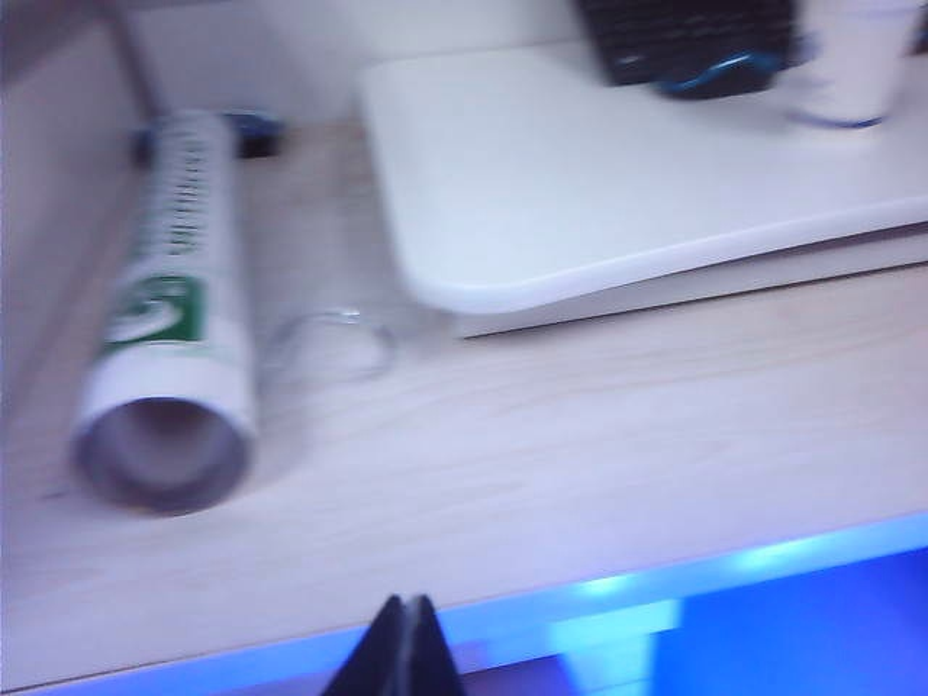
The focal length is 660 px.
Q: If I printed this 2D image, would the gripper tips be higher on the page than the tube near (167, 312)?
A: No.
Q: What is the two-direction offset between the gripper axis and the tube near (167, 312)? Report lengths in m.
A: It's 0.135 metres left and 0.053 metres down in the gripper's frame.
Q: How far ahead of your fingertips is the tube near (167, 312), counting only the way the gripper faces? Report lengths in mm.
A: Still 208 millimetres.
